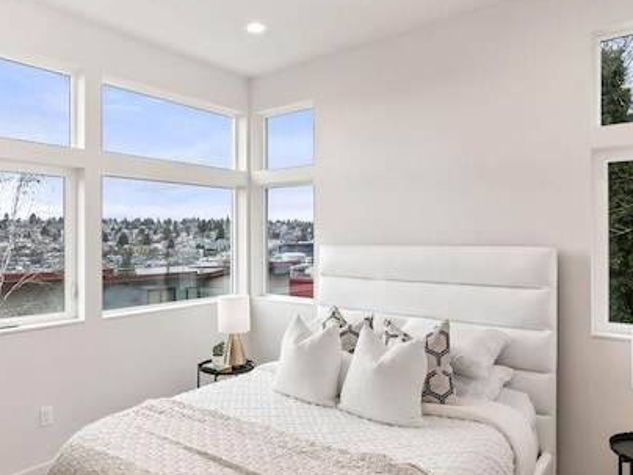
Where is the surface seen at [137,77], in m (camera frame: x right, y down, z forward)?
(-1.34, -1.19, 3.51)

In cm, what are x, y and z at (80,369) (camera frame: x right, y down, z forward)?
(-161, 89, 316)

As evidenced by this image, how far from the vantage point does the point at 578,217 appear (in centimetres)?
292

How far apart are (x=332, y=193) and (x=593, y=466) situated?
2411 mm

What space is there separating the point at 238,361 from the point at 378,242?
4.55ft

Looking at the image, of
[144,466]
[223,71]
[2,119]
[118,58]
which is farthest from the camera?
[223,71]

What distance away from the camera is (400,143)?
361 centimetres

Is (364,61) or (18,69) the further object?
(364,61)

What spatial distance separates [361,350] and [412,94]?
194cm

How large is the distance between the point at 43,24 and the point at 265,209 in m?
2.29

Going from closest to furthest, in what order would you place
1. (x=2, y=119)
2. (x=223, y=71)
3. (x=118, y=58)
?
(x=2, y=119), (x=118, y=58), (x=223, y=71)

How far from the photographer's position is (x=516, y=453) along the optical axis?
2280 mm

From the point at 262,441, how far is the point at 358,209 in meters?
2.14

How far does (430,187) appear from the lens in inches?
137

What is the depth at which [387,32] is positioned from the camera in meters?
3.54

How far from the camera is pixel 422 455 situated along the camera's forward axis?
6.52ft

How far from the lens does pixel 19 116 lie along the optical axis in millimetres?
2957

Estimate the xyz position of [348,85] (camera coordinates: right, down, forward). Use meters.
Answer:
(0.24, -1.19, 3.84)

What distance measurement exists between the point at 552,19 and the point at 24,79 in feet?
10.8

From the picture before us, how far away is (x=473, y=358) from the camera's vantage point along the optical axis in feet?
8.94

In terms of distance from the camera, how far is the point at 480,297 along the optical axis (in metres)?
3.05

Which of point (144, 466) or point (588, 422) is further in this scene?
point (588, 422)

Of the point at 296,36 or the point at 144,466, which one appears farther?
the point at 296,36
